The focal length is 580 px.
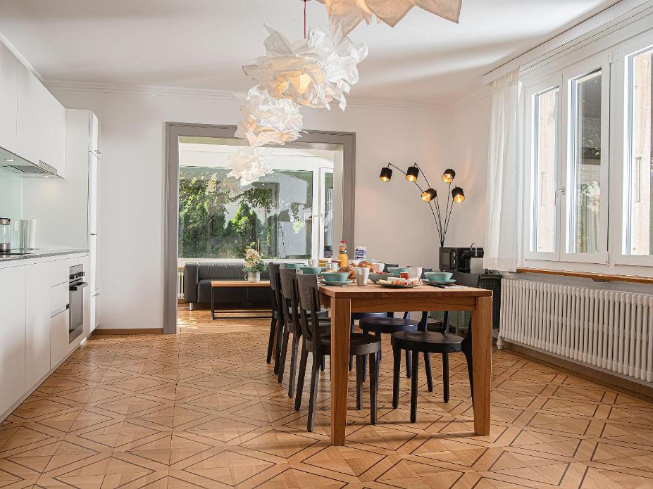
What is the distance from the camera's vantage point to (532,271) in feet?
17.3

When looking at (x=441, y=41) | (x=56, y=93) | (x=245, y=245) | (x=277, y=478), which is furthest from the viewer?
(x=245, y=245)

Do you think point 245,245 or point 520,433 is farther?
point 245,245

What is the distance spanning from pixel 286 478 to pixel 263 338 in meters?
3.79

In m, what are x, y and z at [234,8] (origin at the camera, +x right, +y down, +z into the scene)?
(-0.68, -1.75, 4.26)

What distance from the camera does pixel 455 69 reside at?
574 cm

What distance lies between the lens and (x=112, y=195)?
6.29 m

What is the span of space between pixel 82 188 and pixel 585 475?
194 inches

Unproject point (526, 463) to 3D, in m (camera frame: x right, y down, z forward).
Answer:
(0.92, 1.01, 2.67)

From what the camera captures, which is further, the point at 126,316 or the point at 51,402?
the point at 126,316

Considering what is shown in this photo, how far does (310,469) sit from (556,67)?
4.17m

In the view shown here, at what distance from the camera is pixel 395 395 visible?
3485 millimetres

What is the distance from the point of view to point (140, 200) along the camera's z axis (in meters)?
6.34

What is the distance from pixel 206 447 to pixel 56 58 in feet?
13.9

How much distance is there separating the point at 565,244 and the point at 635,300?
3.63 feet

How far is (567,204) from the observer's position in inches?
195

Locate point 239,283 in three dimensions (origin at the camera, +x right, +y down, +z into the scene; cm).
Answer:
(-119, 53, 782)

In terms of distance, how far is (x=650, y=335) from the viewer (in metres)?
3.80

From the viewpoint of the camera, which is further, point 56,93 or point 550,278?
point 56,93

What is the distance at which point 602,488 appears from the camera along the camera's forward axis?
2.41m

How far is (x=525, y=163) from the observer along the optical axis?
212 inches

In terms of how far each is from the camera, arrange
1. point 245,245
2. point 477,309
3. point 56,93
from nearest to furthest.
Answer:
point 477,309
point 56,93
point 245,245

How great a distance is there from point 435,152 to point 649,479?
16.8 feet
